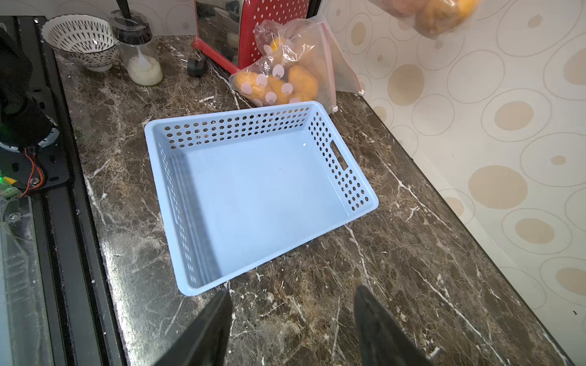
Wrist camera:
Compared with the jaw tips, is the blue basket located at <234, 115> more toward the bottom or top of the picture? Top.
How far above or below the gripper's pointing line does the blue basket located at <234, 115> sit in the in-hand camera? Up: 0.022 metres.
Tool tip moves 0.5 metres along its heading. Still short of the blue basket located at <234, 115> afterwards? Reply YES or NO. NO.
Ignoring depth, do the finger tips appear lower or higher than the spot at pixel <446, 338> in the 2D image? Higher.
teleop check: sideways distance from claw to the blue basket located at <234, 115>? Left: 0.109 metres.
